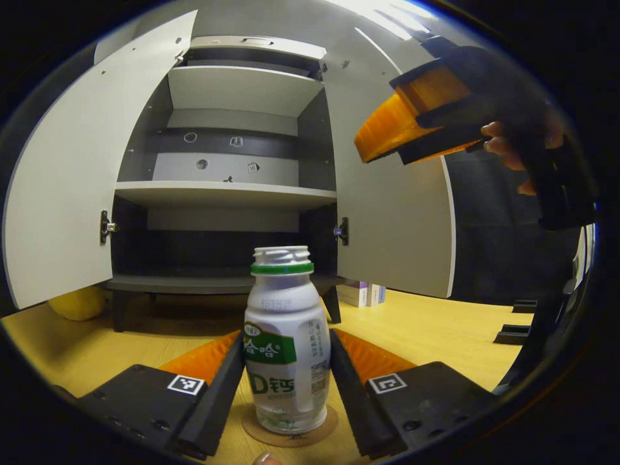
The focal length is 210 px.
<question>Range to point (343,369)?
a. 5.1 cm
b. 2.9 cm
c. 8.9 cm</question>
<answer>c. 8.9 cm</answer>
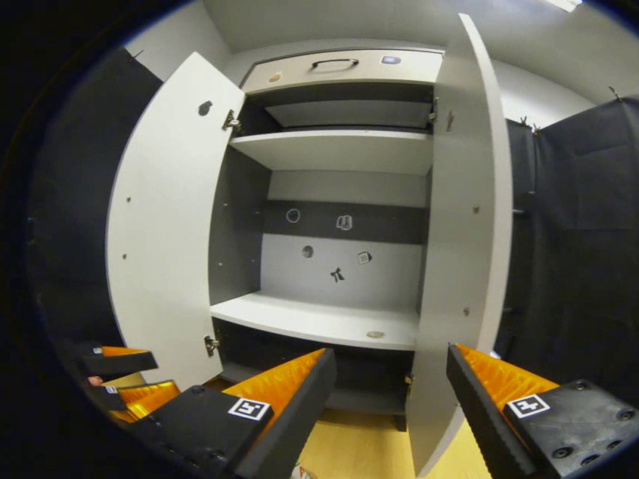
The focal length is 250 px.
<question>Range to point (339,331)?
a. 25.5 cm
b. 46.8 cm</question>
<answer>b. 46.8 cm</answer>
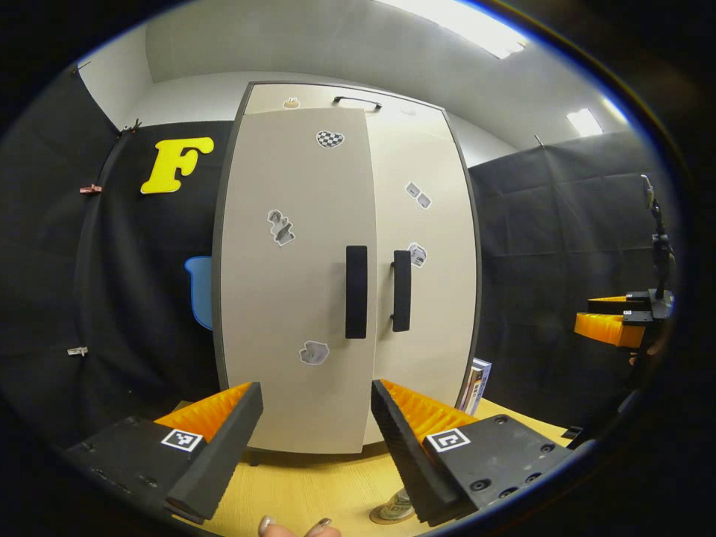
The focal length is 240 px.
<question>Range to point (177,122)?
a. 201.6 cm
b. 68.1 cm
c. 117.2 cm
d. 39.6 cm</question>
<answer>b. 68.1 cm</answer>
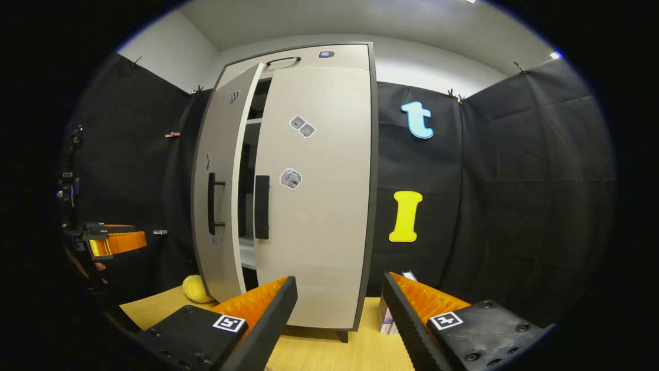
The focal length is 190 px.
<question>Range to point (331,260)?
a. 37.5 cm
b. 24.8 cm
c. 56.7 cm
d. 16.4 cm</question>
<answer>a. 37.5 cm</answer>
